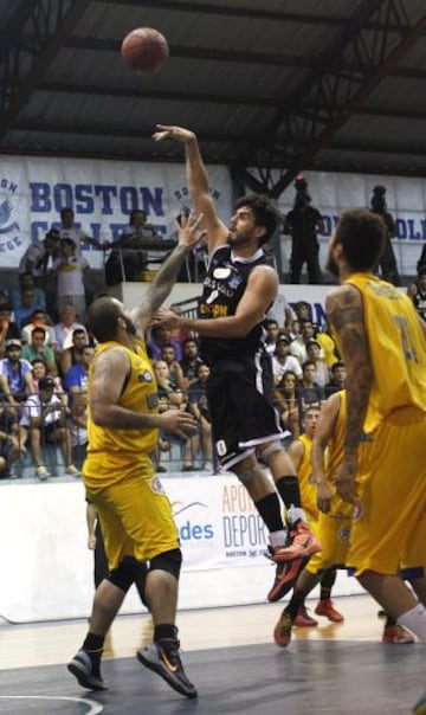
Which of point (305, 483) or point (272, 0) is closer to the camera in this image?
point (305, 483)

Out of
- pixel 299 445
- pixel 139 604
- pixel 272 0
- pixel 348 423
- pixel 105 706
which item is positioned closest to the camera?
pixel 348 423

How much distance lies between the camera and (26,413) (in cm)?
1520

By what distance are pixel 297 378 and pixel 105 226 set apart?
22.6 feet

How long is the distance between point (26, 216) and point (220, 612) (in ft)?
34.6

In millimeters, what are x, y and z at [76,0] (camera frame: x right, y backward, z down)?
(-2002, -19375, -5226)

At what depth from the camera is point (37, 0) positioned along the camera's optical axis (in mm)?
19875

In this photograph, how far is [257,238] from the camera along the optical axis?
8.00m

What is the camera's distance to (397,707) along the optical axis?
5648 millimetres

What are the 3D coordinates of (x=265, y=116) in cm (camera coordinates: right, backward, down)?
(101, -2547, -464)

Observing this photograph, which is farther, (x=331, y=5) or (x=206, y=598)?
(x=331, y=5)

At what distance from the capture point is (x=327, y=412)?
364 inches

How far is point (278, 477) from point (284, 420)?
8.31 metres

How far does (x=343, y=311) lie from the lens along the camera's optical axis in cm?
546

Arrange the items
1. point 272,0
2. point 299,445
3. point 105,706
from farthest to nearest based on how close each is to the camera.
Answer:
point 272,0 > point 299,445 > point 105,706

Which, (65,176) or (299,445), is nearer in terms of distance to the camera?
(299,445)

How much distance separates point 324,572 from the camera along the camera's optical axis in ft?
33.8

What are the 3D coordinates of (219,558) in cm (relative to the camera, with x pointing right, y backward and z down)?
(8, -1570, 238)

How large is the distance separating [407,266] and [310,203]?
255cm

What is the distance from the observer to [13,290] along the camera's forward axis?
21.9 meters

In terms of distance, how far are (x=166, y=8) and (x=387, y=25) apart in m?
3.94

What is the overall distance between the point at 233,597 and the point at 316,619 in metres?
3.70

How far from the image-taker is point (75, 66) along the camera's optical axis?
2258 cm
